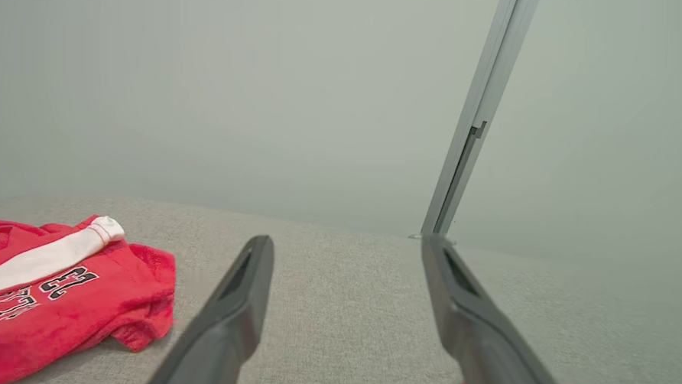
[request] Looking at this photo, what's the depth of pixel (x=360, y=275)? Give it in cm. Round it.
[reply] 39 cm
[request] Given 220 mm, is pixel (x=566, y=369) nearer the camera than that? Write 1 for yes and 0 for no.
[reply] 0
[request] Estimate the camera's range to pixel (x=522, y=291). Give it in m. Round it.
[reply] 0.42 m
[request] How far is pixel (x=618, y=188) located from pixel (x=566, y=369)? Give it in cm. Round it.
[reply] 65 cm
